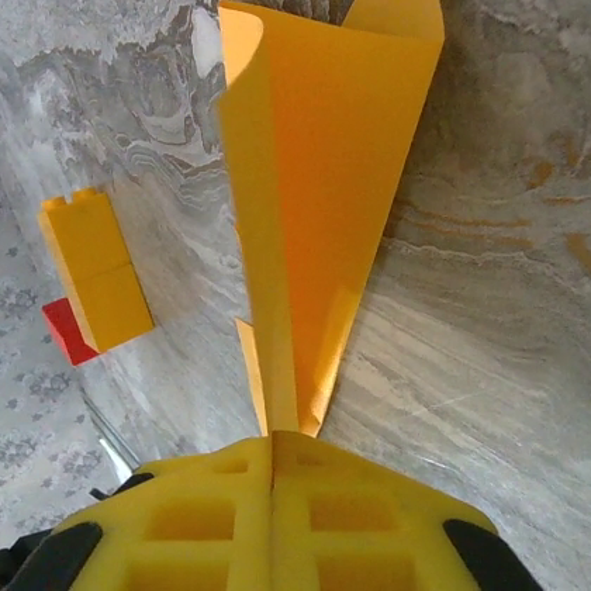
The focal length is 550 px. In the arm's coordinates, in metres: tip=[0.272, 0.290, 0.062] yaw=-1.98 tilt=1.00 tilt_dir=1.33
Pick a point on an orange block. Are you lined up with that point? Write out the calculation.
Orange block: at (96, 273)
Spot straight below the gripper: (454, 354)
Offset right in the picture: about -0.190 m
Offset up in the picture: about -0.079 m, after correcting for the viewing angle (in raw pixels, the point is above the landing spot)
Picture right, in the arm's axes = (cos(yaw), sin(yaw)) = (cos(-1.98), sin(-1.98)) = (-0.398, -0.917)
Picture up, in the arm's axes = (-sin(yaw), cos(yaw)) = (0.917, -0.398)
Move = offset right * picture right + offset up * picture up = -0.190 * (-0.398, -0.917) + (-0.079) * (0.917, -0.398) = (0.003, 0.206) m
New position = tip + move = (0.272, 0.290) + (0.003, 0.206) = (0.275, 0.496) m
Distance to move = sqrt(0.003^2 + 0.206^2) = 0.206 m
Lined up (within 0.02 m)? 0.206 >= 0.02, so no
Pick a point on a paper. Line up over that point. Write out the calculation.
Paper: at (329, 183)
Spot straight below the gripper: (454, 354)
Offset right in the picture: about -0.023 m
Offset up in the picture: about 0.034 m
Picture right, in the arm's axes = (cos(yaw), sin(yaw)) = (cos(-1.98), sin(-1.98)) = (-0.398, -0.917)
Picture up, in the arm's axes = (-sin(yaw), cos(yaw)) = (0.917, -0.398)
Move = offset right * picture right + offset up * picture up = -0.023 * (-0.398, -0.917) + 0.034 * (0.917, -0.398) = (0.040, 0.008) m
New position = tip + move = (0.272, 0.290) + (0.040, 0.008) = (0.312, 0.298) m
Distance to move = sqrt(0.040^2 + 0.008^2) = 0.041 m
Lined up before moving (within 0.02 m)? 0.041 >= 0.02, so no
